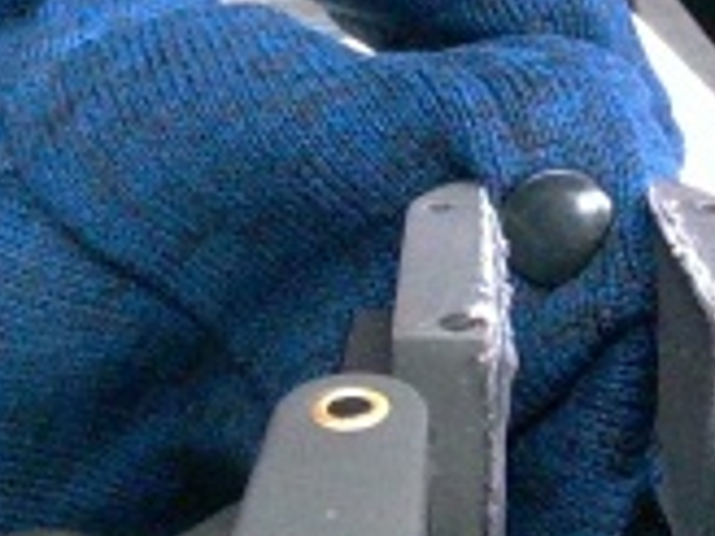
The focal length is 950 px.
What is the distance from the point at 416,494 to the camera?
0.063m

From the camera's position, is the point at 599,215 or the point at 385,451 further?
the point at 599,215

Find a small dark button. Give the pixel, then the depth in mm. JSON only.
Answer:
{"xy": [555, 220], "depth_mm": 99}

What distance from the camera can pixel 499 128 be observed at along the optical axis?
4.12 inches

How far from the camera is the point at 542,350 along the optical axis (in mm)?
99

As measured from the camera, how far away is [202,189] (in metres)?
0.110

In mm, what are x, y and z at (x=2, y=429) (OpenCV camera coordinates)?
(-39, 18, 114)

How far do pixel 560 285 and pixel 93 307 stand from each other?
5.2cm

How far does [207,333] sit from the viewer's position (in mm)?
114

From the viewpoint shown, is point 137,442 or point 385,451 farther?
point 137,442

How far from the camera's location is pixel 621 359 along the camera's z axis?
0.101 m

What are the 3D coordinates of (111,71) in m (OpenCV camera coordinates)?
(-0.029, -0.024, 0.118)

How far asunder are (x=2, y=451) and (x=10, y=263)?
0.071ft

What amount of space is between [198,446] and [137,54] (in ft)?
0.156

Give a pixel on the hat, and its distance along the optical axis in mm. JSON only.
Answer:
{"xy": [172, 246], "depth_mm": 110}

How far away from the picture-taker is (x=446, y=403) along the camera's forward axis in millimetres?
78

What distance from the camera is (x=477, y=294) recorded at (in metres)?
0.081

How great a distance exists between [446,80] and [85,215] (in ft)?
0.143
